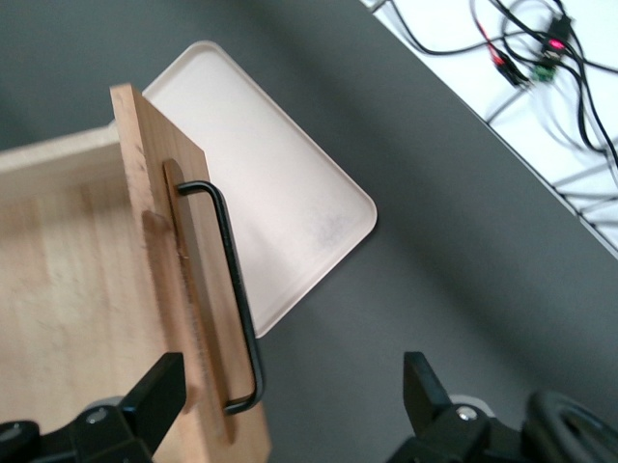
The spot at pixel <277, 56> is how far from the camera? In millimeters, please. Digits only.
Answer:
544
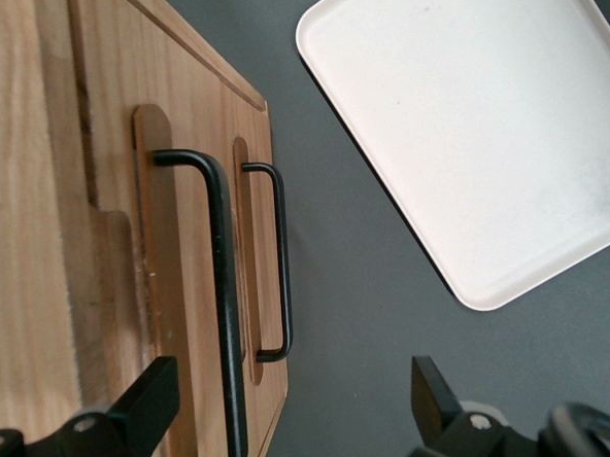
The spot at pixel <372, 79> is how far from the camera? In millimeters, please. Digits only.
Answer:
425
